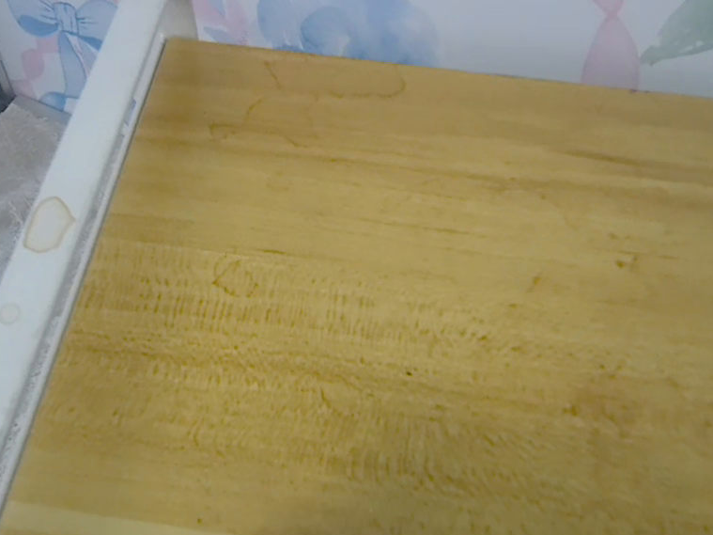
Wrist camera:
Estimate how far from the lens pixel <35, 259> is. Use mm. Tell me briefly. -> I'd say 117 millimetres.
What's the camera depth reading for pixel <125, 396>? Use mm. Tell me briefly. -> It's 130 millimetres away.
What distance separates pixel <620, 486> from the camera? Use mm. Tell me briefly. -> It's roughly 132 millimetres from the lens.
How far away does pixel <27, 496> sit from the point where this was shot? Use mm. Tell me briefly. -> Looks like 115 millimetres.
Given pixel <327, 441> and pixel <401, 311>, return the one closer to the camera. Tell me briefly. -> The closer one is pixel <327, 441>.
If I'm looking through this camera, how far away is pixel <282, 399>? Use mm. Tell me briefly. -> 134 millimetres.
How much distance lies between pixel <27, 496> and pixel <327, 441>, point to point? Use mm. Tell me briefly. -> Around 61 millimetres.
